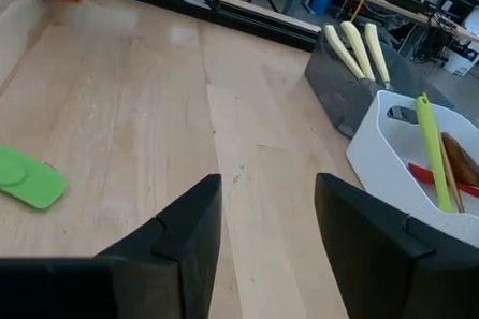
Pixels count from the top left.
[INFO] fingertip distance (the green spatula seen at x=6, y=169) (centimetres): 20.3
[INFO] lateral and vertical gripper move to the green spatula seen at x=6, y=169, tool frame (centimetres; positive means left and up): (16.2, -5.0)
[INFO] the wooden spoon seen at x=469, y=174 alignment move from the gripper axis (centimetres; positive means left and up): (-22.8, -11.1)
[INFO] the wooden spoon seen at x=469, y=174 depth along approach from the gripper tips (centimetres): 21.8
